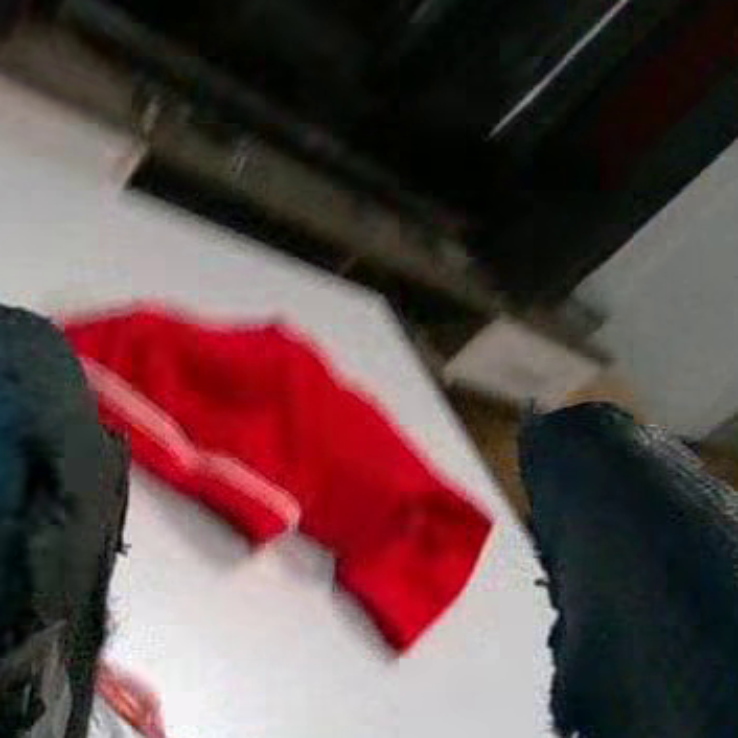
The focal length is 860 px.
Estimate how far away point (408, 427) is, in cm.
90.3
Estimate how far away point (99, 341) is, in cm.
64.0
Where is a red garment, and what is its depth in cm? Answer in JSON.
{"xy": [239, 414], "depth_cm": 64.8}
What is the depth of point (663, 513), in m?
0.073
